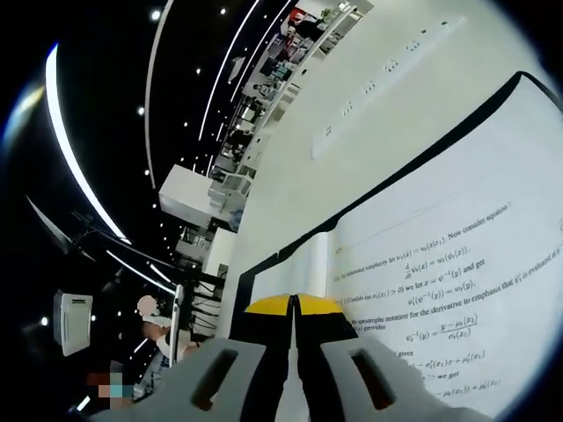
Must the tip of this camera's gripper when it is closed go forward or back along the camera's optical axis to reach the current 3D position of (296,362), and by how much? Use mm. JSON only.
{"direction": "back", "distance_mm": 22}

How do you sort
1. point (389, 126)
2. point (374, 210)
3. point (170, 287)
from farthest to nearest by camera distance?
point (170, 287) > point (389, 126) > point (374, 210)

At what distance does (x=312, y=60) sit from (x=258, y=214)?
1947 mm

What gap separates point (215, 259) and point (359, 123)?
1936 mm

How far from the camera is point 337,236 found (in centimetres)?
12.3

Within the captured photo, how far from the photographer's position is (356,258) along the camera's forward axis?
0.10 m

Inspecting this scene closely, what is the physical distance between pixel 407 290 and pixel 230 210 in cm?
408.3

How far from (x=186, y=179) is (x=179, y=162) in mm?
767

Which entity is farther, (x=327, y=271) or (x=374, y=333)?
(x=327, y=271)

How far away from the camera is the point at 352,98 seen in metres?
0.21

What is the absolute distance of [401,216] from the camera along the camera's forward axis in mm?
81

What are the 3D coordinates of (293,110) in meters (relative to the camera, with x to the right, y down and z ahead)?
(0.015, -0.381, 0.600)

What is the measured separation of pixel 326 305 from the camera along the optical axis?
9.2cm

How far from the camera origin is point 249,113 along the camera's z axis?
472.0 centimetres

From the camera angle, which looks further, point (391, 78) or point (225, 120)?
point (225, 120)

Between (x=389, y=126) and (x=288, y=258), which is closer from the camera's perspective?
(x=389, y=126)

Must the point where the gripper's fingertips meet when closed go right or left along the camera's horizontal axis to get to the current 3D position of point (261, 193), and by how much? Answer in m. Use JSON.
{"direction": "left", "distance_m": 0.077}

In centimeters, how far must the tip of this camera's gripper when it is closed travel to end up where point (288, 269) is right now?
6.1

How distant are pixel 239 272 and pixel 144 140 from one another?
354.3cm

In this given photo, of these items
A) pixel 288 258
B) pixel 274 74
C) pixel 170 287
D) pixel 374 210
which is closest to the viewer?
pixel 374 210

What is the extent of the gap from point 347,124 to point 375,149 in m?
0.08

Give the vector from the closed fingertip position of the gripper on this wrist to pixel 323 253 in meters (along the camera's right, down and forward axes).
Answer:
(0.021, -0.034, 0.006)

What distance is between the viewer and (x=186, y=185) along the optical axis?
4.02 meters

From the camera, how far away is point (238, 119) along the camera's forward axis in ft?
15.46

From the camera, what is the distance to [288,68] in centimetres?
230.9

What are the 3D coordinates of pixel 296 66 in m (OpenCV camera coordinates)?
(0.118, -2.292, 2.186)

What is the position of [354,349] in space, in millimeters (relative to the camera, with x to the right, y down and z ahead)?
(23, 48, 51)
